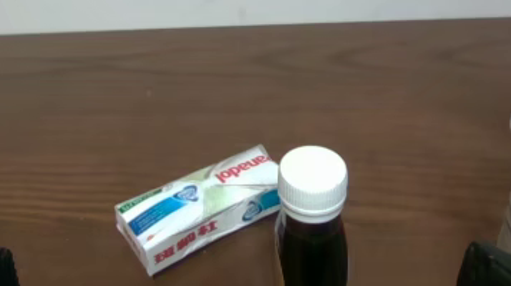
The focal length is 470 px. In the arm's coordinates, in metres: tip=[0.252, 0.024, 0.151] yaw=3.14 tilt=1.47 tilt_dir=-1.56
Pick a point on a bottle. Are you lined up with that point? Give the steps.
Bottle: at (311, 243)
Spot straight below the gripper: below the image
Gap right in the image ≈ 0.033 m
Gap up in the image ≈ 0.075 m
Image right, in the arm's axes = (cos(yaw), sin(yaw)) = (cos(3.14), sin(3.14)) = (-1.000, 0.002)
Image up, in the arm's axes = (-sin(yaw), cos(yaw)) = (-0.002, -1.000)
Move = gap right × image right + gap up × image up = 0.033 × (-1.000, 0.002) + 0.075 × (-0.002, -1.000) = (-0.033, -0.075) m
Target = tip + move = (0.252, 0.024) + (-0.033, -0.075) = (0.219, -0.051) m
Length of the move = √((-0.033)² + (-0.075)²) = 0.082 m
Lined up (within 0.02 m)? 0.082 ≥ 0.02, so no
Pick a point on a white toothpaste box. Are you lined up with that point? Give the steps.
White toothpaste box: at (181, 216)
Spot straight below the gripper: below the image
Gap right in the image ≈ -0.035 m
Gap up in the image ≈ 0.145 m
Image right, in the arm's axes = (cos(yaw), sin(yaw)) = (cos(3.14), sin(3.14)) = (-1.000, 0.002)
Image up, in the arm's axes = (-sin(yaw), cos(yaw)) = (-0.002, -1.000)
Move = gap right × image right + gap up × image up = -0.035 × (-1.000, 0.002) + 0.145 × (-0.002, -1.000) = (0.035, -0.145) m
Target = tip + move = (0.252, 0.024) + (0.035, -0.145) = (0.287, -0.121) m
Length of the move = √(0.035² + (-0.145)²) = 0.149 m
Lined up (within 0.02 m)? 0.149 ≥ 0.02, so no
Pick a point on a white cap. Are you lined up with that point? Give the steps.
White cap: at (314, 169)
Spot straight below the gripper: below the image
Gap right in the image ≈ 0.035 m
Gap up in the image ≈ 0.089 m
Image right, in the arm's axes = (cos(yaw), sin(yaw)) = (cos(3.14), sin(3.14)) = (-1.000, 0.002)
Image up, in the arm's axes = (-sin(yaw), cos(yaw)) = (-0.002, -1.000)
Move = gap right × image right + gap up × image up = 0.035 × (-1.000, 0.002) + 0.089 × (-0.002, -1.000) = (-0.035, -0.089) m
Target = tip + move = (0.252, 0.024) + (-0.035, -0.089) = (0.217, -0.065) m
Length of the move = √((-0.035)² + (-0.089)²) = 0.096 m
Lined up (within 0.02 m)? 0.096 ≥ 0.02, so no
